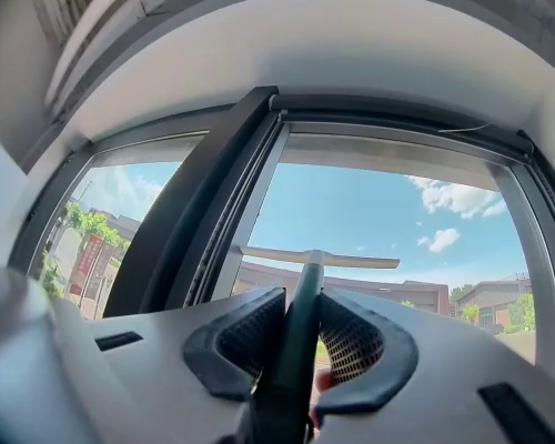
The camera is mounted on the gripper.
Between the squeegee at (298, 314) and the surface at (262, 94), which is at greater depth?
surface at (262, 94)
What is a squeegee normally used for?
It is used to wipe water off smooth surfaces such as glass.
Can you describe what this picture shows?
A gripper holds a T-shaped tool up against a dark-framed window, with buildings, greenery and a partly cloudy blue sky outside.
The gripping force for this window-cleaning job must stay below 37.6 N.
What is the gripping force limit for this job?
37.6 N
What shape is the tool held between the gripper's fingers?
It is shaped like a letter T.
